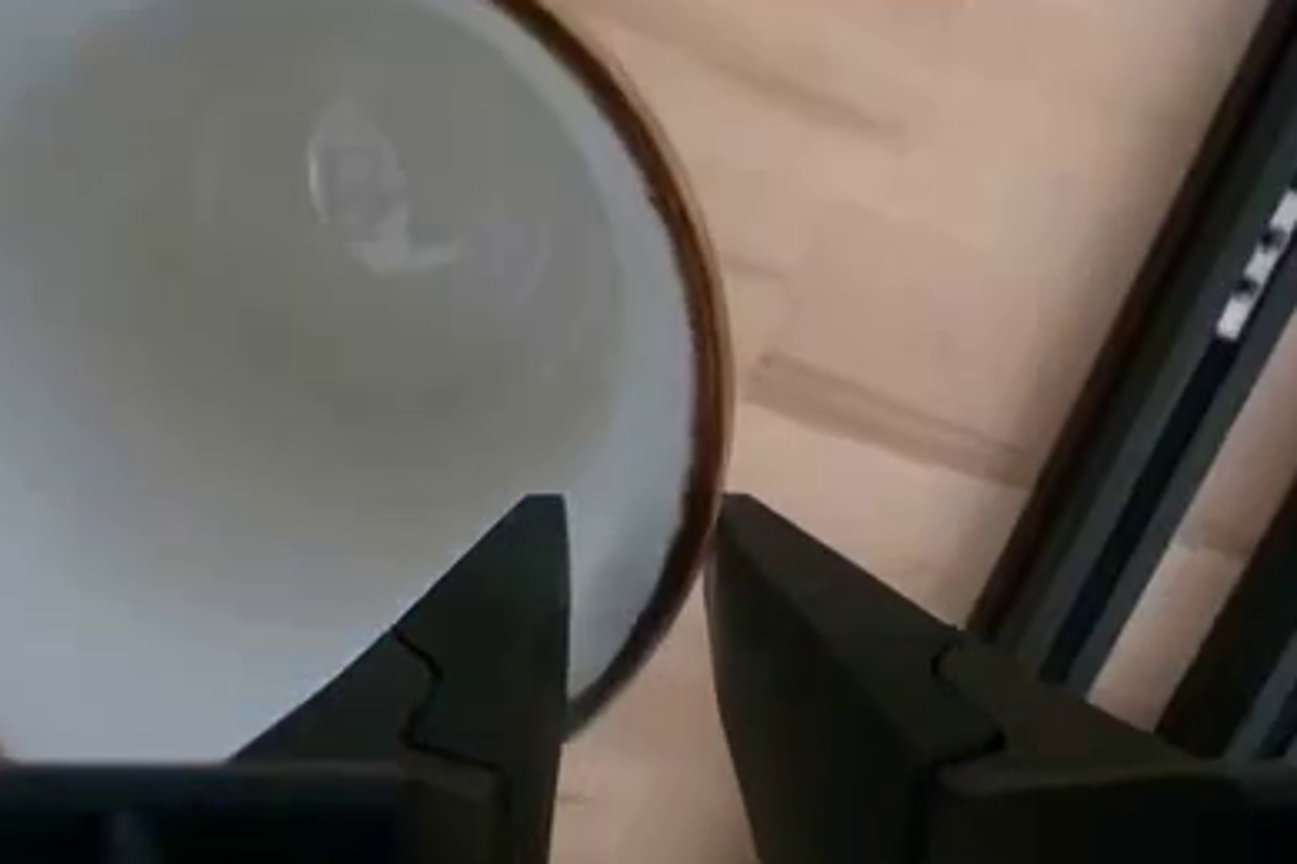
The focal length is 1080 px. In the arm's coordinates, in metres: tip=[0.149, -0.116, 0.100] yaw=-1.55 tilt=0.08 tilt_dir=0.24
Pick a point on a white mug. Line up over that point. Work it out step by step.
White mug: pixel (211, 291)
Going straight down, the gripper lands at: (614, 284)
Gap right in the image ≈ -0.078 m
Gap up in the image ≈ 0.002 m
Image right, in the arm's axes = (cos(yaw), sin(yaw)) = (cos(-1.55), sin(-1.55)) = (0.021, -1.000)
Image up, in the arm's axes = (-sin(yaw), cos(yaw)) = (1.000, 0.021)
Move = gap right · image right + gap up · image up = -0.078 · (0.021, -1.000) + 0.002 · (1.000, 0.021) = (0.000, 0.078) m
Target = tip + move = (0.149, -0.116) + (0.000, 0.078) = (0.149, -0.038) m
Length of the move = √(0.000² + 0.078²) = 0.078 m
Lined up before moving (within 0.02 m)? 0.078 ≥ 0.02, so no
